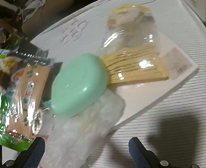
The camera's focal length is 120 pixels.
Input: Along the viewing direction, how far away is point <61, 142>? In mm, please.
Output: Approx. 175 millimetres.
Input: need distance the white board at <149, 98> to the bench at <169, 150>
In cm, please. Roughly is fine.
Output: Approx. 9 centimetres.
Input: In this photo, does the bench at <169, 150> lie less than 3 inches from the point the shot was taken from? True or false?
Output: False.
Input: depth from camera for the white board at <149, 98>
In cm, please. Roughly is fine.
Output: Approx. 19 centimetres.
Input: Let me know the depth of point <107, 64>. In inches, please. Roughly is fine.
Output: Approx. 9 inches.
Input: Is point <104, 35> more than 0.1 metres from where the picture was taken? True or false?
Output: True.
